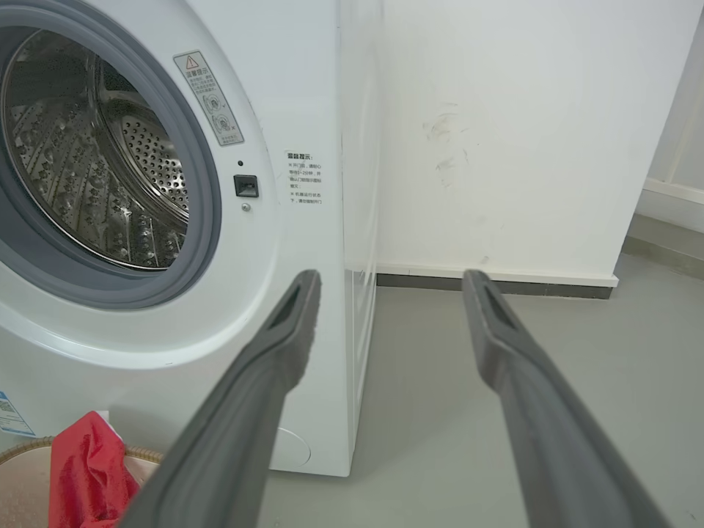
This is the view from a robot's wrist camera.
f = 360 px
Under 2000 mm from the camera, the spot at (x=402, y=294)? Yes or no? Yes
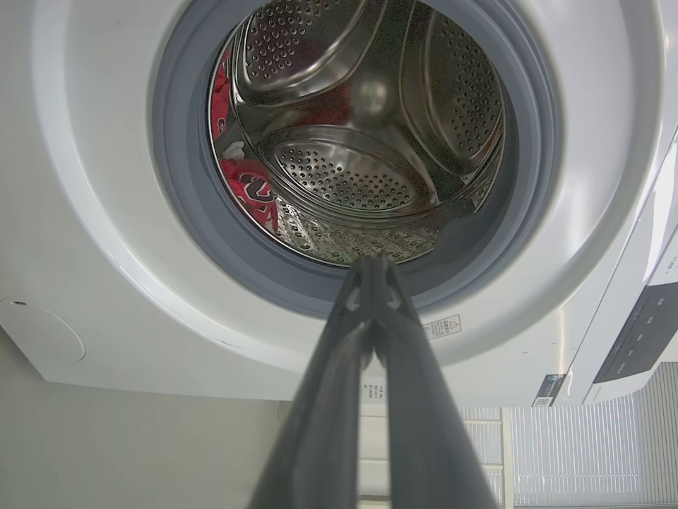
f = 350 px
Under 1300 mm from the camera, the spot at (x=453, y=65)? Yes or no? Yes
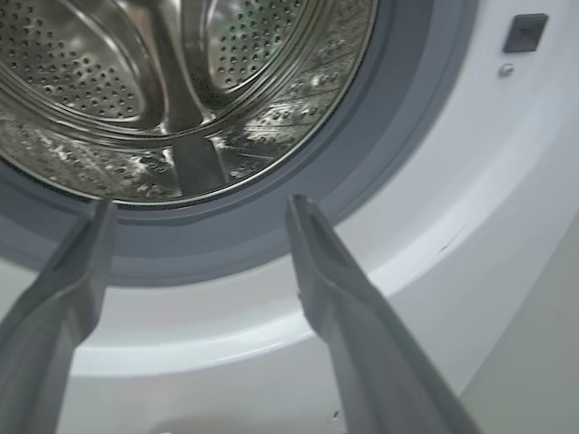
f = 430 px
Under 500 mm from the camera, the spot at (x=493, y=25)? Yes or no? Yes
